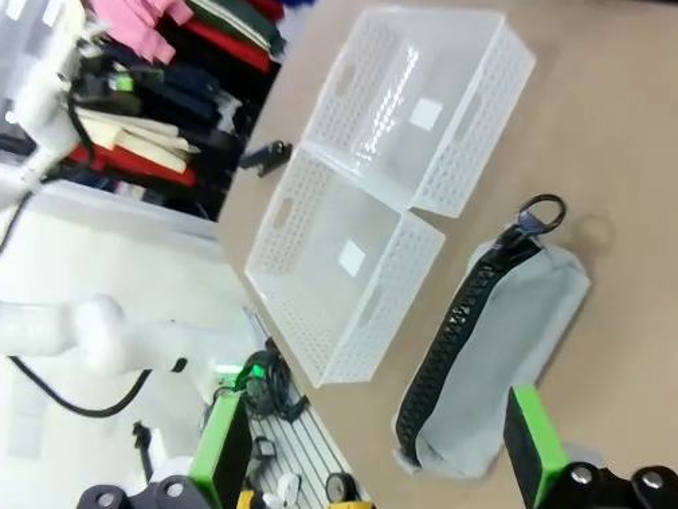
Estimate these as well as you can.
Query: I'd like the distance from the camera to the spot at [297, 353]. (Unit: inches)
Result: 22.0 in from the camera.
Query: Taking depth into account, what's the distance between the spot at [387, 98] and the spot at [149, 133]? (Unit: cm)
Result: Approximately 154.2 cm.
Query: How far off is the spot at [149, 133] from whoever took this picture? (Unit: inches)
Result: Around 75.1 in.
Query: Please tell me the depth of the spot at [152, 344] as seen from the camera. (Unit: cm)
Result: That's 98.7 cm.
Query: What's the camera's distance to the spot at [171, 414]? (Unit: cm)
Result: Around 218.6 cm.
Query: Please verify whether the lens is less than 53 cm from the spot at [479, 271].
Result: Yep
